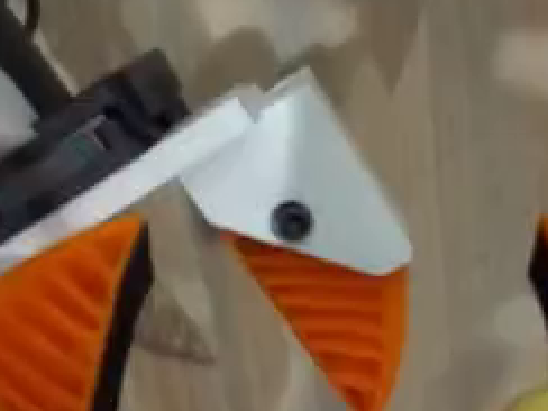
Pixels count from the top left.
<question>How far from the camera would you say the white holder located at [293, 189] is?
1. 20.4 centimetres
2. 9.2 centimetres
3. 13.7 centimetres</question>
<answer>1</answer>
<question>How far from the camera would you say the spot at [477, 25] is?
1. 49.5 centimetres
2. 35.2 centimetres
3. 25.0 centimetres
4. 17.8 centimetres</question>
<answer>2</answer>
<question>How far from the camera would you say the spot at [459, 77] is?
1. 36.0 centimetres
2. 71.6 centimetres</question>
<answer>1</answer>
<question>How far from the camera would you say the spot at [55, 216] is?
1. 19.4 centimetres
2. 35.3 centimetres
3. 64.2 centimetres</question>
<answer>1</answer>
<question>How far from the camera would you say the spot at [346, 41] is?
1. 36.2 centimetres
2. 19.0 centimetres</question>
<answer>1</answer>
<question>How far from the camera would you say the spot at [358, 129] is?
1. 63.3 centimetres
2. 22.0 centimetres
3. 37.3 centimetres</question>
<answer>3</answer>
